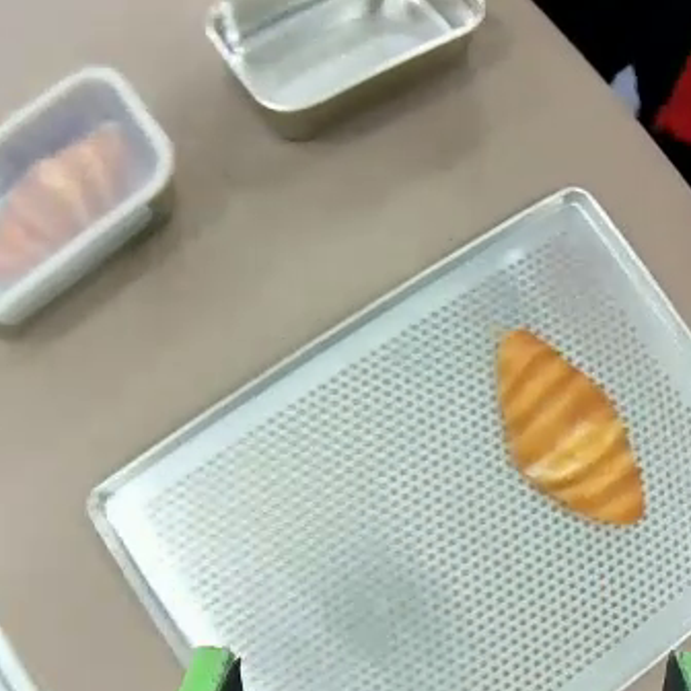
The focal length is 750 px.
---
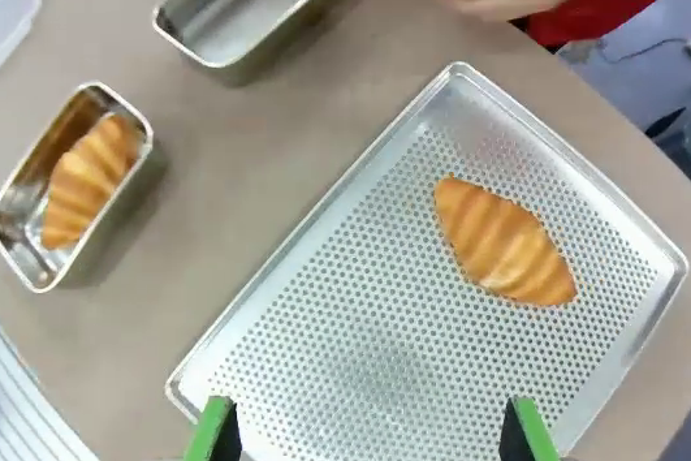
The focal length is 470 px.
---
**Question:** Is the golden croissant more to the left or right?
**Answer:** Left.

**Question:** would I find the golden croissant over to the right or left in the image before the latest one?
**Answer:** Right.

